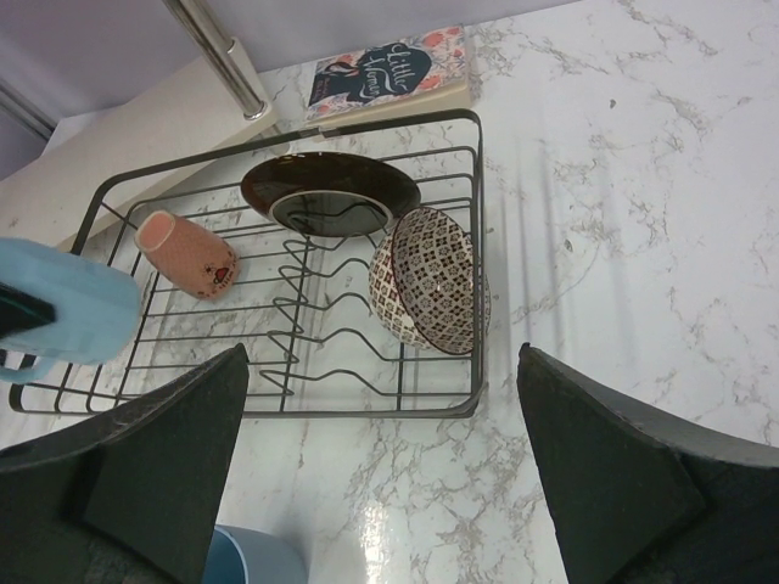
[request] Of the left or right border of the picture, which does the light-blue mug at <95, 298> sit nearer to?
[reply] left
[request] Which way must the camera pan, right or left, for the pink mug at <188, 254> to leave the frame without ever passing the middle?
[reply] right
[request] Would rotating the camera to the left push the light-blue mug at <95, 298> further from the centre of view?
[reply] no
